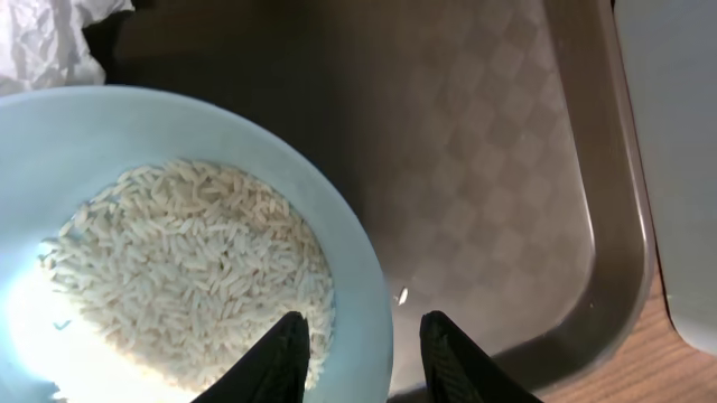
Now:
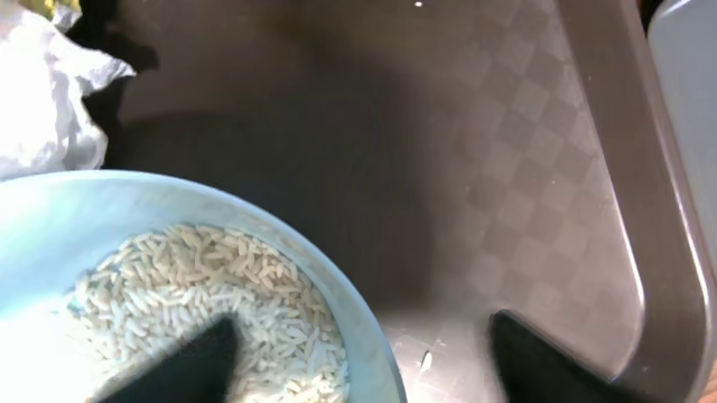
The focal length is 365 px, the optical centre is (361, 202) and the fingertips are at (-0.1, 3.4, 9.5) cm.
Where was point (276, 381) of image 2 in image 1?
[268, 304]
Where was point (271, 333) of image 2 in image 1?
[264, 262]
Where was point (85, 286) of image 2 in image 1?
[84, 215]
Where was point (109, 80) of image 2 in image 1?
[108, 12]
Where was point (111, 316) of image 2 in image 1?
[111, 243]
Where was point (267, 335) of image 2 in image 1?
[260, 263]
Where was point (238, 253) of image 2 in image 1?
[233, 189]
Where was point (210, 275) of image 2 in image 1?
[206, 208]
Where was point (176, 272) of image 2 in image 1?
[174, 204]
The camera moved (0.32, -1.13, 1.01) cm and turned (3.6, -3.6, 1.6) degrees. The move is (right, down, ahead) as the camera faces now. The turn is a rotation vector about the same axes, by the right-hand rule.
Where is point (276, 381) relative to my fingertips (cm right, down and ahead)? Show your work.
Same point in image 1: (268, 304)
Lens distortion: small
With the camera's turn undone = (268, 304) rotated by (-3.6, 3.6, -1.6) degrees = (294, 330)
Shift in y = 330 - 381 = -51 px
Pixels from centre = 330 - 202 = 128 px
Depth = (focal length * move down - pixels from centre * move ahead) / shift = (365 * (-1.13) - 128 * 1.01) / (-51) = (-412.45 - 129.28) / (-51) = -541.73 / (-51) = 10.6 cm
Right of the camera = (x - centre x) * depth / focal length = (276 - 361) * 10.6 / 365 = -2.5 cm
Down from the camera = (y - centre y) * depth / focal length = (381 - 202) * 10.6 / 365 = 5.2 cm
From the fingertips = (right, down, depth) - fingertips = (-2.5, 5.2, 10.6) - (-0.1, 3.4, 9.5) = (-2.4, 1.8, 1.1) cm
Is that point where the fingertips would close? no
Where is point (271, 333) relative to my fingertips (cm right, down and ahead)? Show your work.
Same point in image 1: (264, 262)
Lens distortion: small
With the camera's turn undone = (264, 262) rotated by (-3.6, 3.6, -1.6) degrees = (289, 287)
Shift in y = 287 - 333 = -46 px
Pixels from centre = 287 - 202 = 85 px
Depth = (focal length * move down - pixels from centre * move ahead) / shift = (365 * (-1.13) - 85 * 1.01) / (-46) = (-412.45 - 85.85) / (-46) = -498.3 / (-46) = 10.8 cm
Right of the camera = (x - centre x) * depth / focal length = (271 - 361) * 10.8 / 365 = -2.7 cm
Down from the camera = (y - centre y) * depth / focal length = (333 - 202) * 10.8 / 365 = 3.9 cm
From the fingertips = (right, down, depth) - fingertips = (-2.7, 3.9, 10.8) - (-0.1, 3.4, 9.5) = (-2.6, 0.5, 1.3) cm
Is that point where the fingertips would close? maybe
